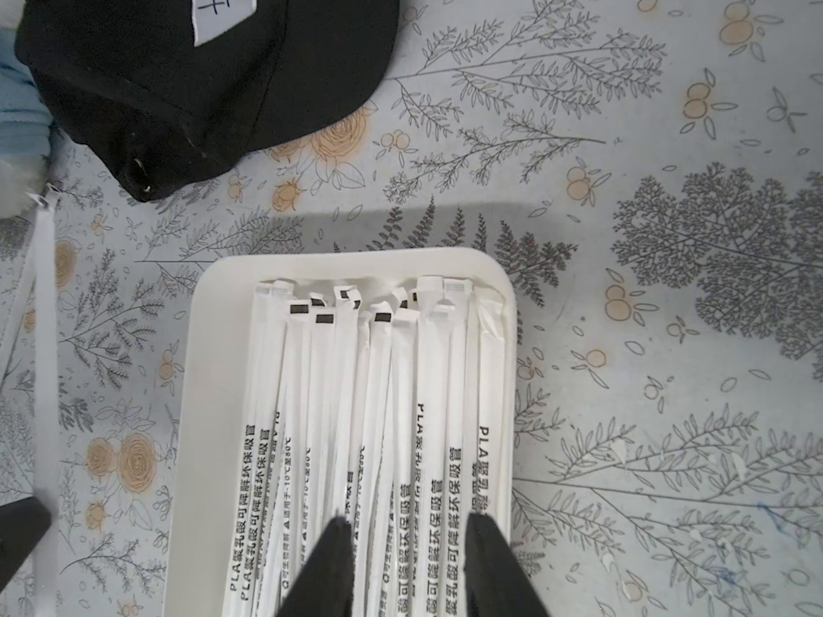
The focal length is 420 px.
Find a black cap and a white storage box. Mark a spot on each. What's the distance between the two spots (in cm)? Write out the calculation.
Black cap: at (178, 85), depth ≈ 25.1 cm
White storage box: at (375, 270), depth ≈ 22.9 cm
Difference in the image plane ≈ 15.8 cm
Depth difference = 25.1 − 22.9 = 2.2 cm
Distance = √(difference in the image plane² + depth difference²) = √(15.8² + 2.2²) = 16.0 cm
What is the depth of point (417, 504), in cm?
22.2
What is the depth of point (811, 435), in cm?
17.2
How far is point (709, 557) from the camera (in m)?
0.18
